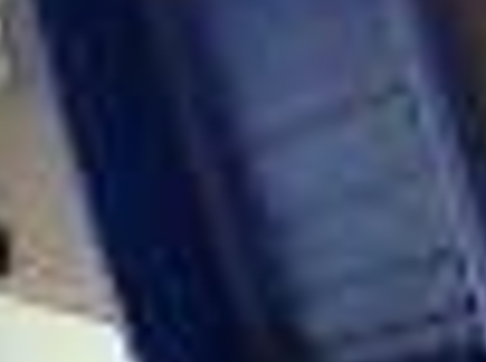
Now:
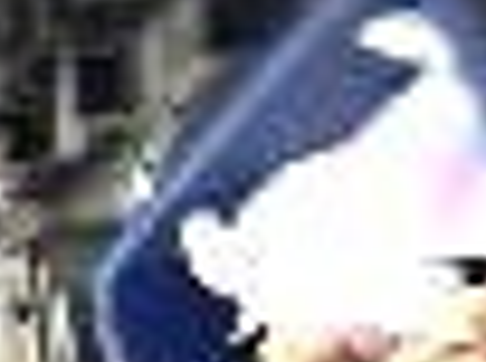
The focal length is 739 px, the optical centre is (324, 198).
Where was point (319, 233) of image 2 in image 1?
out of view
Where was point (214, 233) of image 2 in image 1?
out of view
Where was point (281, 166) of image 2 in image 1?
out of view
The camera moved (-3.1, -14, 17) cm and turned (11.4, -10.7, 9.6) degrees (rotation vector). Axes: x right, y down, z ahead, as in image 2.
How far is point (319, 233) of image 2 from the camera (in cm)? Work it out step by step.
In image 1: out of view, so can't triangulate
Estimated depth ≈ 33.0 cm
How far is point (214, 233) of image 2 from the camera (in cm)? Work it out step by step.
In image 1: out of view, so can't triangulate
Estimated depth ≈ 36.0 cm
